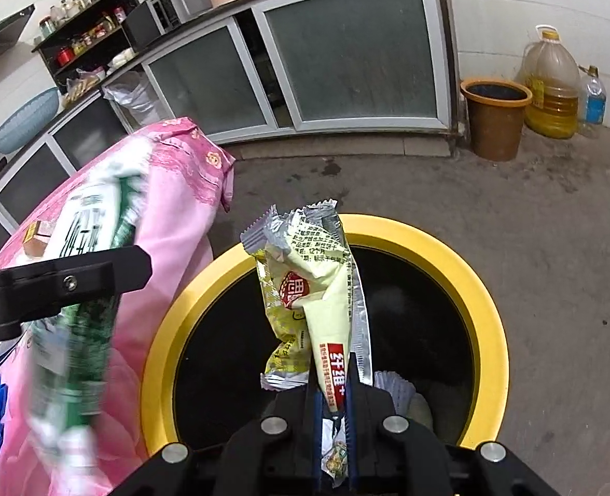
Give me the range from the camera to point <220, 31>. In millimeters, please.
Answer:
1031 mm
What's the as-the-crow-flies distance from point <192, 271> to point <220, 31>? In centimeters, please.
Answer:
112.3 cm
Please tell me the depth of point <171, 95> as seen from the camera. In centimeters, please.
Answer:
139.7 cm
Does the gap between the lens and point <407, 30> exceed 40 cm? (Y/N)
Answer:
Y
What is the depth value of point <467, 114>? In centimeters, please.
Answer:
101.8 cm
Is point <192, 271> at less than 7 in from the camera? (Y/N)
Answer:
N
